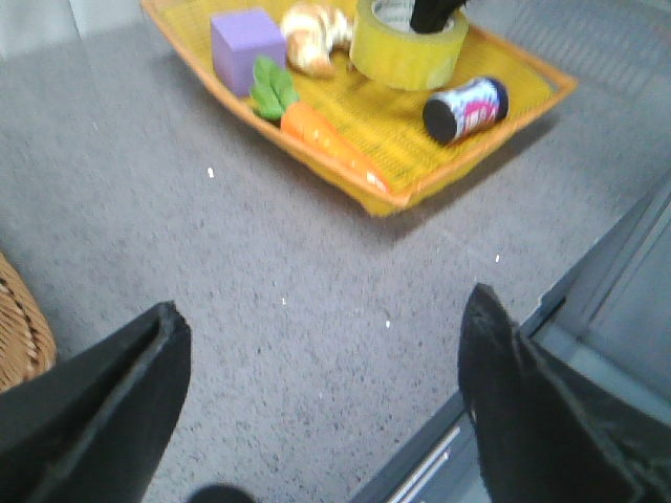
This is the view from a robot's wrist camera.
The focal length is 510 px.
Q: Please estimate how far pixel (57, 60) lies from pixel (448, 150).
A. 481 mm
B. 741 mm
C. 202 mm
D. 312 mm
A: A
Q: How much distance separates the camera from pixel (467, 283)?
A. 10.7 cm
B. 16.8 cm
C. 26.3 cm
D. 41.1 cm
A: D
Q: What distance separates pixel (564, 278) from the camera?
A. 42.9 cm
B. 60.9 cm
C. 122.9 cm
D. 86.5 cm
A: A
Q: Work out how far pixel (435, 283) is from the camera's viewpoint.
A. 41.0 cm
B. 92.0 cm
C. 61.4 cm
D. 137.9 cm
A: A
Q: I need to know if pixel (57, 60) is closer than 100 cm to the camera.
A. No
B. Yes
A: B
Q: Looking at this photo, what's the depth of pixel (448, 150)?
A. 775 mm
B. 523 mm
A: B
